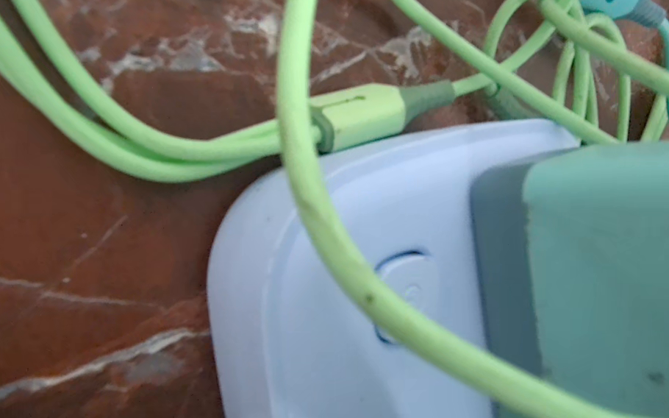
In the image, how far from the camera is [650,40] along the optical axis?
0.20 metres

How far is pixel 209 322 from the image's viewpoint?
10.3 cm

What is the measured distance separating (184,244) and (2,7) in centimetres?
4.9

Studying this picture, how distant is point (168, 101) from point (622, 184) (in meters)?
0.08

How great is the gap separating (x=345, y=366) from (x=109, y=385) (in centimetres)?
4.6

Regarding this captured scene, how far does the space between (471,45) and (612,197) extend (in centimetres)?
8.1

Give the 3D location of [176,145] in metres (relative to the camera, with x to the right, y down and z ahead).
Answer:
(-0.031, -0.011, 0.094)

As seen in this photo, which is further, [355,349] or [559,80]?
[559,80]

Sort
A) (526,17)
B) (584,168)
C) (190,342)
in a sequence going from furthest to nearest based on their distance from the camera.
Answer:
(526,17)
(190,342)
(584,168)

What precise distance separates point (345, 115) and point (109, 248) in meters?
0.05

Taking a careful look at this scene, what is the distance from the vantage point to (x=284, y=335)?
0.263 ft

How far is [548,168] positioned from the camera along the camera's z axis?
8.6cm

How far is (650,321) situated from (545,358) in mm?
20

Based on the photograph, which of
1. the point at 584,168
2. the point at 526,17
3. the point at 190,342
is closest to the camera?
the point at 584,168

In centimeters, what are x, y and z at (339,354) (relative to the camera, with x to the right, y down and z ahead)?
(0.0, 2.4, 8.5)

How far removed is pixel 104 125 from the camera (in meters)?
0.09

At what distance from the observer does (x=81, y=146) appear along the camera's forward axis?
3.41 inches

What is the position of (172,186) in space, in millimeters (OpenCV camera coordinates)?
(-33, -4, 98)

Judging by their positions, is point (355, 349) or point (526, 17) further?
point (526, 17)

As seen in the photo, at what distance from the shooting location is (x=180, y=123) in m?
0.10

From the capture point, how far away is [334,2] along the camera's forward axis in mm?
118

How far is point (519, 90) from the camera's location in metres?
0.13
